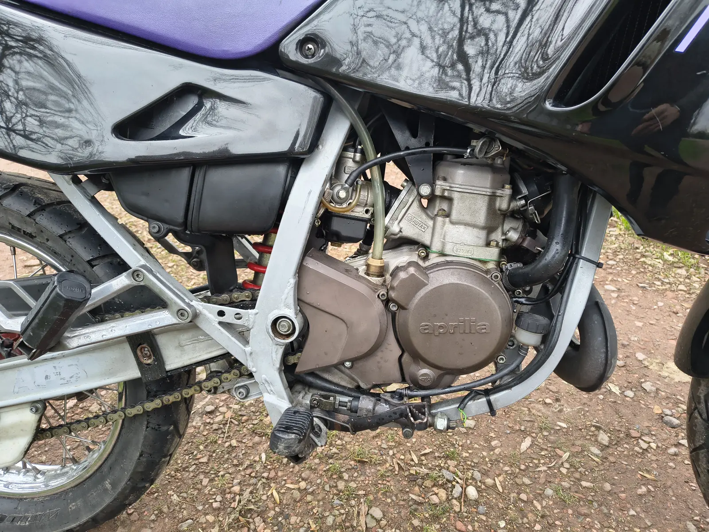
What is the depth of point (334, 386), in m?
0.690
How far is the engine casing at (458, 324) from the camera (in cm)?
63.2
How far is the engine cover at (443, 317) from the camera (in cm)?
63.2
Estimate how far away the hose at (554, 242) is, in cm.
62.9
